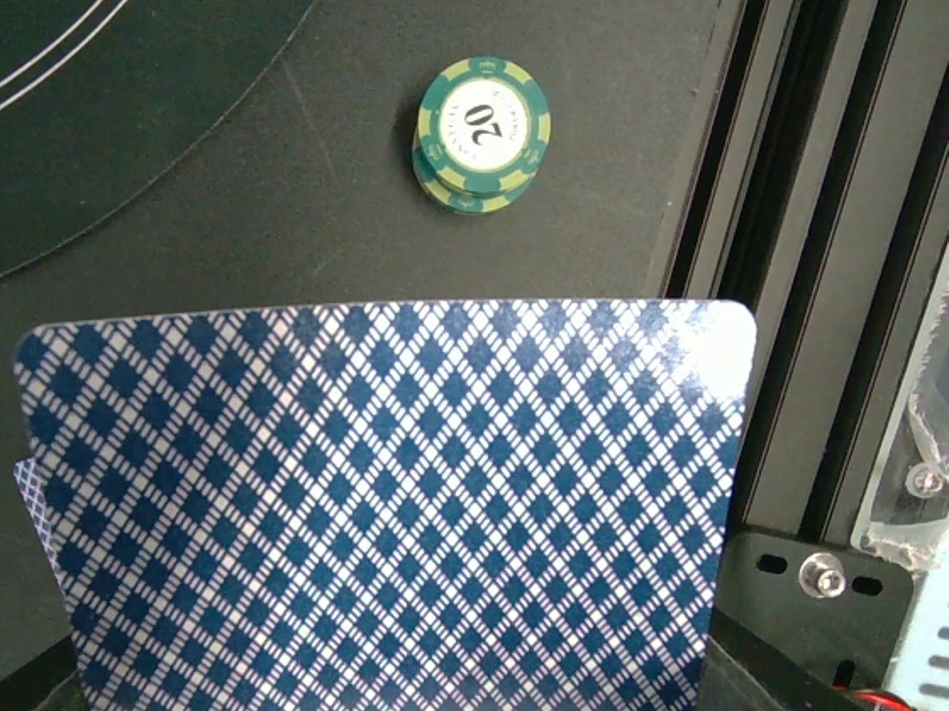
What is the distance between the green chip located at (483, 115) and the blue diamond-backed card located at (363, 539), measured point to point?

0.166 meters

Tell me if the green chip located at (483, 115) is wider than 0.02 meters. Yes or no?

yes

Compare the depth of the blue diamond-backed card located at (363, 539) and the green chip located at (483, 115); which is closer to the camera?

the blue diamond-backed card

